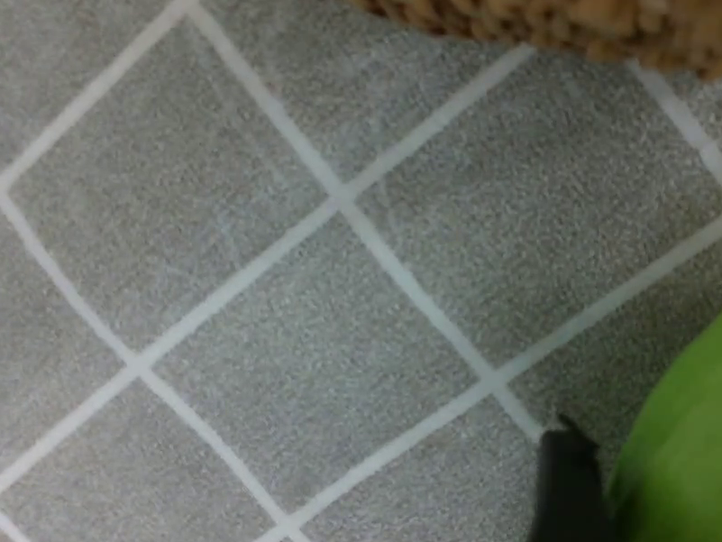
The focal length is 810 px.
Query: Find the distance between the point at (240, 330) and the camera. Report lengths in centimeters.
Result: 13.7 centimeters.
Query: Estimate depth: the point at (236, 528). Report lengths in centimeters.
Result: 14.6 centimeters.
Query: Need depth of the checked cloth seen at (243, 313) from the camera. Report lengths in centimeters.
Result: 13.6 centimeters.
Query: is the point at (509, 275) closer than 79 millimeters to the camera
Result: No.
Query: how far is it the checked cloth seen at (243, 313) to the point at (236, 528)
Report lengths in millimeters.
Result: 40 millimeters.
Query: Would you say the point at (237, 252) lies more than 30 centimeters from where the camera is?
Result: No.
